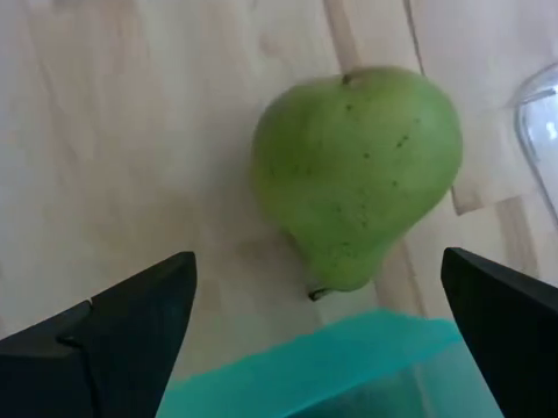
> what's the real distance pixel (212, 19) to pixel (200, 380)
Somewhere around 17.0 cm.
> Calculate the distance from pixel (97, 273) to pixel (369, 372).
They're about 12.3 cm apart.
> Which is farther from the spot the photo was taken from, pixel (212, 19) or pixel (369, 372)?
Pixel (212, 19) is more distant.
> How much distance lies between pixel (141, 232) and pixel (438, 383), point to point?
I'd say 17.3 cm.
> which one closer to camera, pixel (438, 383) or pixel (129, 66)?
Pixel (129, 66) sits closer.
